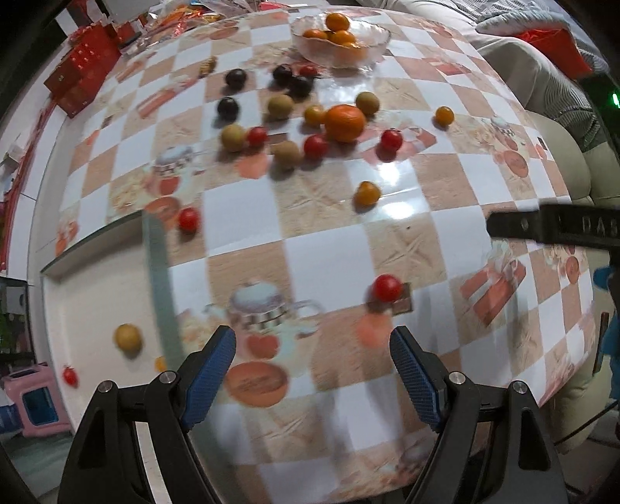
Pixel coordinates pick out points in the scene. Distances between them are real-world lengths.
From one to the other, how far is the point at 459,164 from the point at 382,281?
163 millimetres

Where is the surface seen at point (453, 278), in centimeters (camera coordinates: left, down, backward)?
(-12.5, 1.2, -18.5)

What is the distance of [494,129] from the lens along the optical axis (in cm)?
21.6

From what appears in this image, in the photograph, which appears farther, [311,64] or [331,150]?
[311,64]

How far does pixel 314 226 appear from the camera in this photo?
0.191 meters

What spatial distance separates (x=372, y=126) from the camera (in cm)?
20.9

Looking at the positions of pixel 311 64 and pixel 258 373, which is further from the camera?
pixel 311 64

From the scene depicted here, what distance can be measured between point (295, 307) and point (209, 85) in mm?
290

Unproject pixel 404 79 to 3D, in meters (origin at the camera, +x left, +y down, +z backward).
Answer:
(-0.119, -0.239, -0.224)

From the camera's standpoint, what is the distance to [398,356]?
0.338 feet

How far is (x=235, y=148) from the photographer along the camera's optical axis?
19.2 centimetres

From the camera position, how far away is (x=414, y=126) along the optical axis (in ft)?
0.690

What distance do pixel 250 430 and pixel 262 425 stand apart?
0.042ft

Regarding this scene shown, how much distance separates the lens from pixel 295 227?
190mm

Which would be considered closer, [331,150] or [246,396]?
[246,396]

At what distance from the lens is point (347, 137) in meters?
0.188

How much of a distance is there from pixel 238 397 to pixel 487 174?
0.335 meters
